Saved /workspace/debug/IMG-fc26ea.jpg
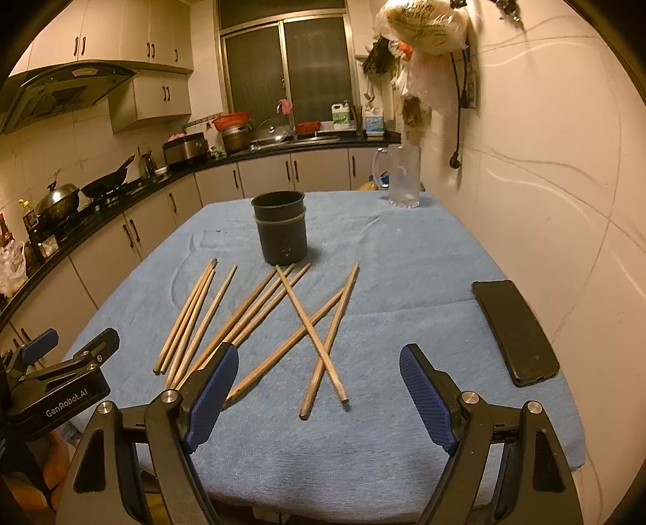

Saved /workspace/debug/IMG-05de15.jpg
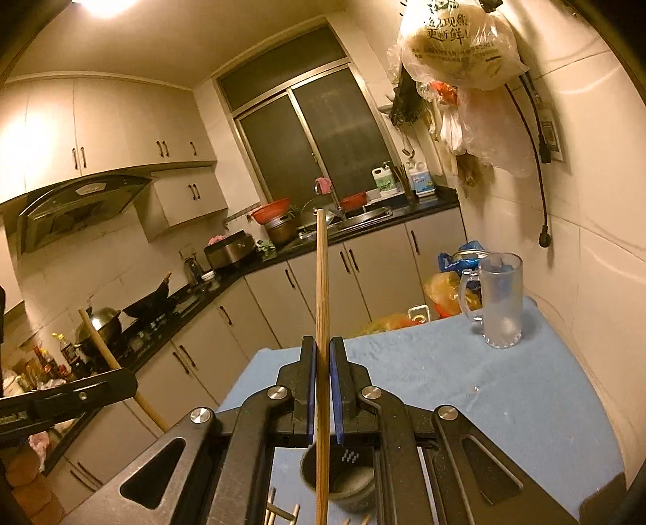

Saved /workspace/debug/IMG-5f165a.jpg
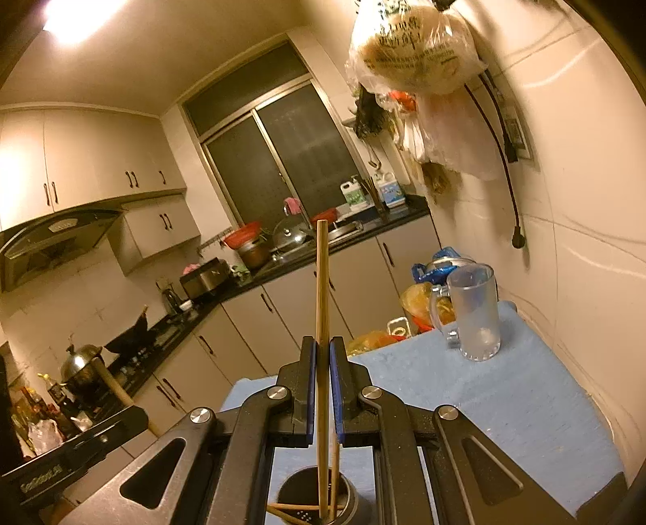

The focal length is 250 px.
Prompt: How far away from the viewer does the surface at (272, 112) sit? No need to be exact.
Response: 65 inches

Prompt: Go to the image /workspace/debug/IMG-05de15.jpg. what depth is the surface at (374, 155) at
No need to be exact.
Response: 67 inches

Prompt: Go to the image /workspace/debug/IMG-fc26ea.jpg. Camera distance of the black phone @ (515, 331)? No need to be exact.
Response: 9 inches

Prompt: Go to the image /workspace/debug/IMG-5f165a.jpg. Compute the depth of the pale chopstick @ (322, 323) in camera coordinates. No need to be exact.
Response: 5 inches

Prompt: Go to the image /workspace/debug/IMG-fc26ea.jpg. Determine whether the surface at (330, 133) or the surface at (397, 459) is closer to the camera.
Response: the surface at (397, 459)

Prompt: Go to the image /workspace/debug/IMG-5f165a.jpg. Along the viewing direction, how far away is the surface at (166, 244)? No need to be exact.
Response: 61 inches

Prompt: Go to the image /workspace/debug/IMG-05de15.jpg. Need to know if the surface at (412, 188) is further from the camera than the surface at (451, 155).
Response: yes

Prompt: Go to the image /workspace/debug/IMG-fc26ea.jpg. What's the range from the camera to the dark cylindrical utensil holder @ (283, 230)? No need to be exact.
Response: 14 inches

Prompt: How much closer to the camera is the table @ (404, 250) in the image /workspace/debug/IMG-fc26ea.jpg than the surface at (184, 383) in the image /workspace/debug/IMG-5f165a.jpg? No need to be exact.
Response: 24 inches

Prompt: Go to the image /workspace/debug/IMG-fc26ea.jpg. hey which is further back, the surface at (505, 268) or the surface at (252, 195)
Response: the surface at (252, 195)

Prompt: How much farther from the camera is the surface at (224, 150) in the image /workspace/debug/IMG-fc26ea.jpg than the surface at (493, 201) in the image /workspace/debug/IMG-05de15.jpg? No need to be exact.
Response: 42 inches

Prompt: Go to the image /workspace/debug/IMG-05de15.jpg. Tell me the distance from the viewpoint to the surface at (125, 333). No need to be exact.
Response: 44 inches

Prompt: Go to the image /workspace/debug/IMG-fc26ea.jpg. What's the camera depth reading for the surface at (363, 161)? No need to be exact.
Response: 56 inches

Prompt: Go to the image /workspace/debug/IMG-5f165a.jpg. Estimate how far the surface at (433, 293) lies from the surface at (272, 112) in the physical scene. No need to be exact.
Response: 77 inches

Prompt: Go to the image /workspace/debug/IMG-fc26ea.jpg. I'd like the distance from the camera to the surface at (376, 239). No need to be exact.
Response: 18 inches

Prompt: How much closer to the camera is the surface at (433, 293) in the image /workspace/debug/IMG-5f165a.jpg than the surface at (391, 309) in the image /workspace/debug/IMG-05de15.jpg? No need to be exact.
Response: 44 inches

